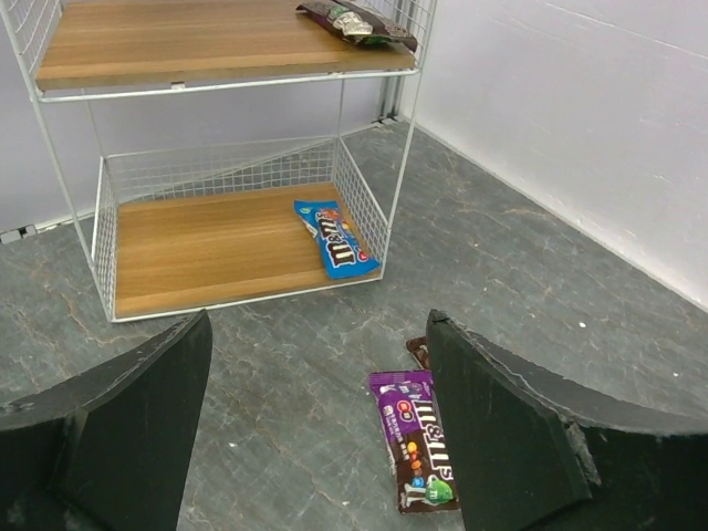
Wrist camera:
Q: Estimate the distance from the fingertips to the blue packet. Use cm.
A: 38.3 centimeters.
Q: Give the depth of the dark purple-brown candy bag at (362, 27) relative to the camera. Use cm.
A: It's 38.1 centimeters away.
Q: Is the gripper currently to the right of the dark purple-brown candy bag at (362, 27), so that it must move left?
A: no
